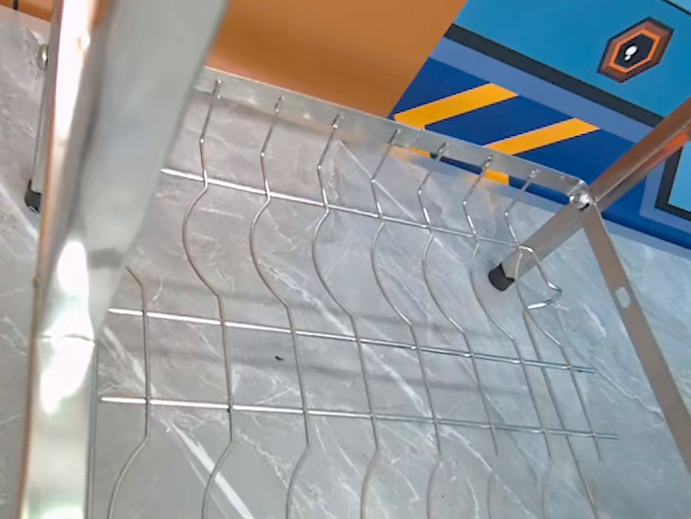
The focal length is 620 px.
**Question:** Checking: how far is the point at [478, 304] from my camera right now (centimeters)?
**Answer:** 43.8

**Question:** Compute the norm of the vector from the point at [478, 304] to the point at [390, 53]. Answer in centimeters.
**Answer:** 17.7

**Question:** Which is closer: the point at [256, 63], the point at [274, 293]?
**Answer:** point at [274, 293]

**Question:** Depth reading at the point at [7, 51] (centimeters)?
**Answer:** 34.5

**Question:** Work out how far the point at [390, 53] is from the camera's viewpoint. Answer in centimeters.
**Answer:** 46.9

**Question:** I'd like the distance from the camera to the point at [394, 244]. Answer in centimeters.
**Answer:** 42.7

